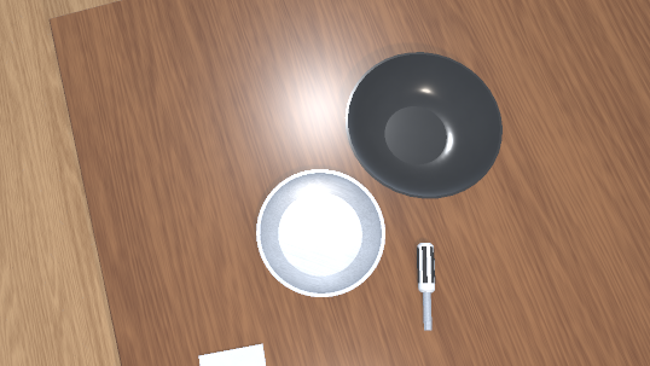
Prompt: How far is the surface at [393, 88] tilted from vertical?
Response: 52 degrees.

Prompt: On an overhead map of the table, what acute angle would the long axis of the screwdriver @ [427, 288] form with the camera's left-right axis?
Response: 89 degrees.

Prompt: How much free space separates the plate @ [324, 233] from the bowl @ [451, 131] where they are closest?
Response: 0.02 m.

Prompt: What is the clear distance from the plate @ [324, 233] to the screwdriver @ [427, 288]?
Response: 0.04 m.

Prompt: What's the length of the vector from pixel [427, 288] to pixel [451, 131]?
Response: 0.21 m.

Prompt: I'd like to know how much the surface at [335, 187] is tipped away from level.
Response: 30 degrees.

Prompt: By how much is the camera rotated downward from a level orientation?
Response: 74 degrees.

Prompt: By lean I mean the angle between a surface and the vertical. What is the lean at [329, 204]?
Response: 90 degrees.

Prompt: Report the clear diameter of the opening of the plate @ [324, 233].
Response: 0.14 m.

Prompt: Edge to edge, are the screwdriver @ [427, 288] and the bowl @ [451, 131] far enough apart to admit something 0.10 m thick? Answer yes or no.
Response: No.

